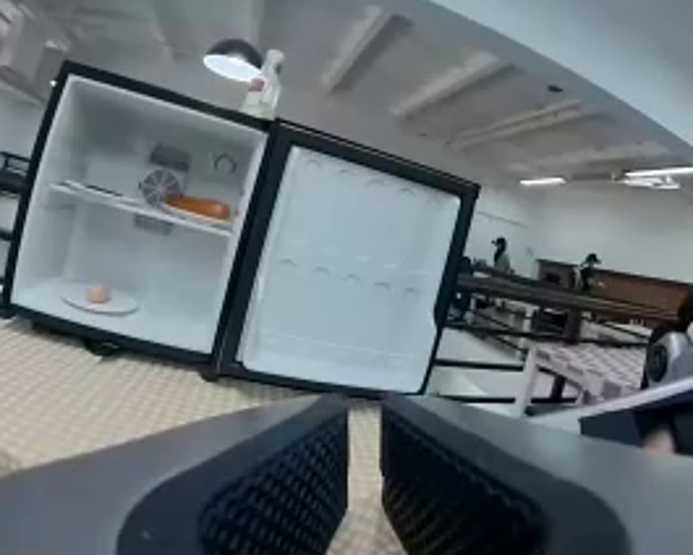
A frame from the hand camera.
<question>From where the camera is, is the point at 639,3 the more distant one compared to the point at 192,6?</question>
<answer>No</answer>
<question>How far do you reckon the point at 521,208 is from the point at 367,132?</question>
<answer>~2.18 m</answer>
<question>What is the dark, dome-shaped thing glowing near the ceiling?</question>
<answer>A hanging lamp</answer>
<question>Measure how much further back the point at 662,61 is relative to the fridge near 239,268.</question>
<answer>~1.20 m</answer>
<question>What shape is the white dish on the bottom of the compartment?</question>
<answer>The white dish is round.</answer>
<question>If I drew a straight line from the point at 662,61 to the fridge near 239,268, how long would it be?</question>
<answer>~2.86 m</answer>
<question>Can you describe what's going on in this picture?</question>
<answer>A small black-framed fridge with a white interior stands open on a checkered surface, with a few items on its shelf and floor. Two dark gripper fingers reach in from the bottom of the view. Behind it is a large room with white ceiling beams, lights, and a couple of people in the distance.</answer>
